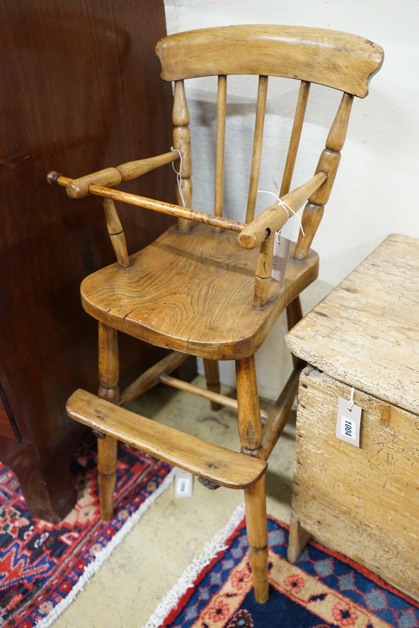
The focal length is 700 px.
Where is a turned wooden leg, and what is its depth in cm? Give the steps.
Location: (258, 489)
Endpoints: (245, 359), (262, 602)
Apparent size = √((262 − 245)² + (602 − 359)²) = 244 px
True size ≈ 38.0 cm
Distance = focal length × true size ÷ apparent size = 700 × 38.0 ÷ 244 = 109.0 cm
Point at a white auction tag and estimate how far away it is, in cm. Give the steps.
Location: (348, 422)
Endpoints: (345, 399), (351, 444)
Apparent size = √((351 − 345)² + (444 − 399)²) = 45 px
True size ≈ 6.4 cm
Distance = focal length × true size ÷ apparent size = 700 × 6.4 ÷ 45 = 99.6 cm
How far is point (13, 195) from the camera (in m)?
1.079
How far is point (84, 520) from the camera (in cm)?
133.7
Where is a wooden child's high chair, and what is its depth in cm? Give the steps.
Location: (214, 267)
Endpoints: (108, 517), (267, 29)
Apparent size = √((267 − 108)² + (517 − 29)²) = 513 px
True size ≈ 80.7 cm
Distance = focal length × true size ÷ apparent size = 700 × 80.7 ÷ 513 = 110.1 cm
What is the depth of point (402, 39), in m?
1.092
